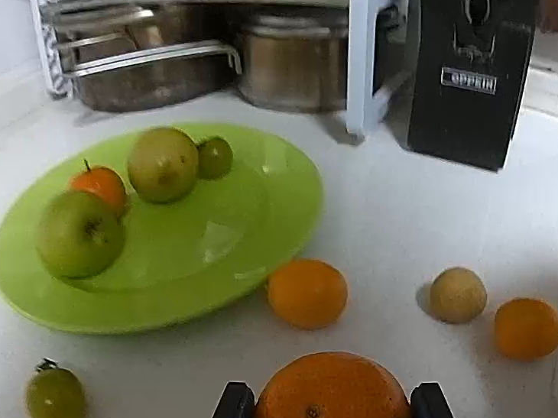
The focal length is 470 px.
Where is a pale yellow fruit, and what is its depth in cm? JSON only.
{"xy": [457, 295], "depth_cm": 22.5}
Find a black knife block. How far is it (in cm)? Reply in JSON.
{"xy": [471, 38], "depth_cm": 30.2}
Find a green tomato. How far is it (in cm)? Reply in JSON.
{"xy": [55, 398], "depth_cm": 17.1}
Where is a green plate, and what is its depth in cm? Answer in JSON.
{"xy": [229, 245], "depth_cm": 26.9}
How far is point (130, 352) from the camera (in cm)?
21.8
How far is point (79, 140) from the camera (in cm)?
39.6
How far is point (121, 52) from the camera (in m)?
0.384
